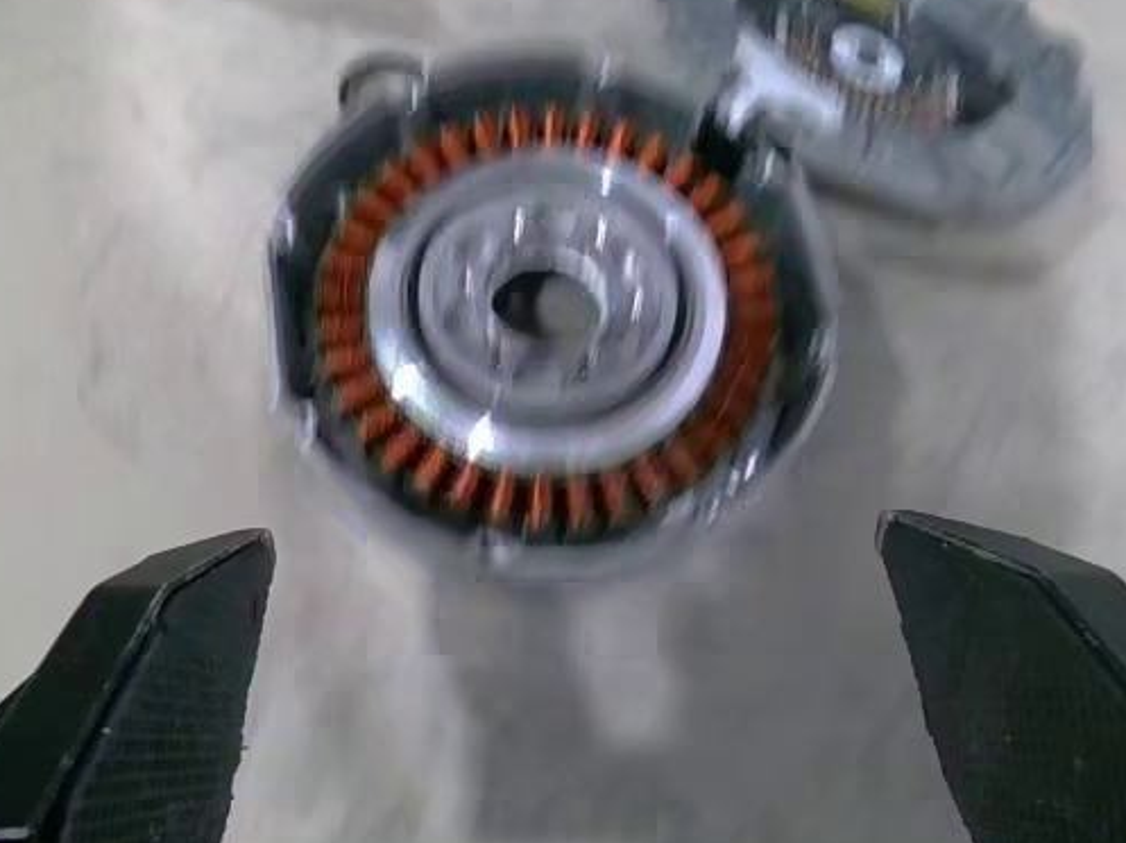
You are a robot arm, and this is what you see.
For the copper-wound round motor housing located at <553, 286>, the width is 9.3 centimeters.
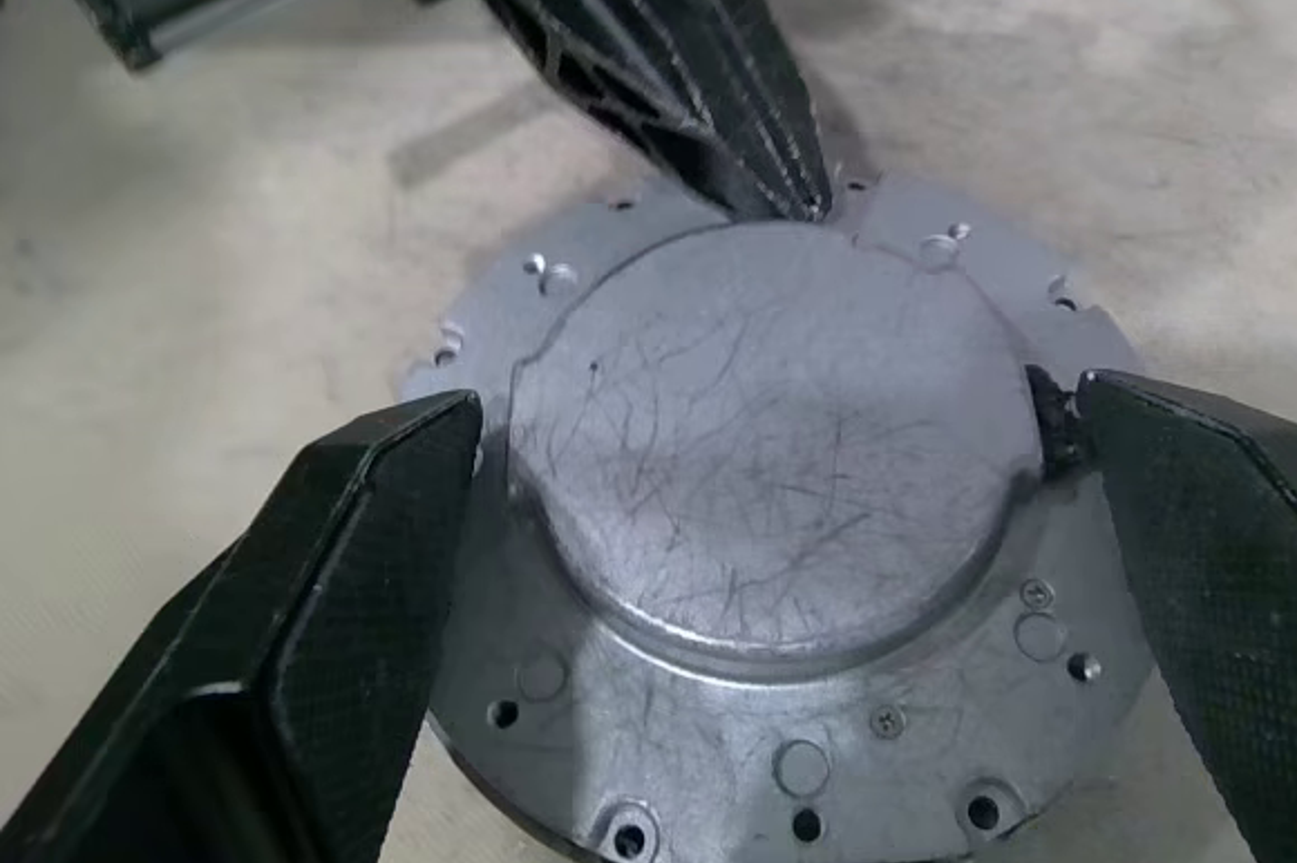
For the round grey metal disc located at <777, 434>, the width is 5.7 centimeters.
